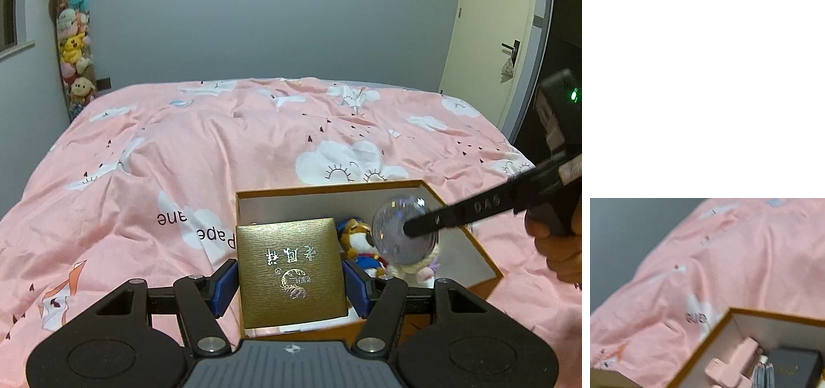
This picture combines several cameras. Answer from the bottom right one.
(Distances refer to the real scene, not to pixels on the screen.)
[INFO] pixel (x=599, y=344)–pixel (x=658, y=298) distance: 192 millimetres
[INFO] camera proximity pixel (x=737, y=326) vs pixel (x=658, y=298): pixel (x=737, y=326)
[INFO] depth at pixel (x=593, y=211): 1381 millimetres
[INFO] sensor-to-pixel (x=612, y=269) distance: 1497 millimetres
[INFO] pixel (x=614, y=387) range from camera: 178 millimetres
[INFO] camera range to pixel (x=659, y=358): 436 millimetres
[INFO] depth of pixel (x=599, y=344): 573 millimetres
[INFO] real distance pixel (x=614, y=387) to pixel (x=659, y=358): 263 millimetres
